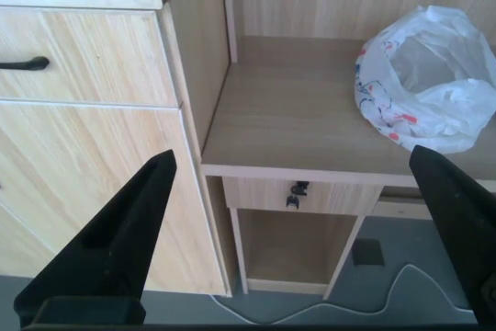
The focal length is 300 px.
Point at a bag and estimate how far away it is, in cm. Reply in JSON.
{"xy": [430, 96], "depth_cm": 43.2}
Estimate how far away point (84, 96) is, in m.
0.411
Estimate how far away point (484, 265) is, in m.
0.084
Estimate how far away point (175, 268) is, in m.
0.805
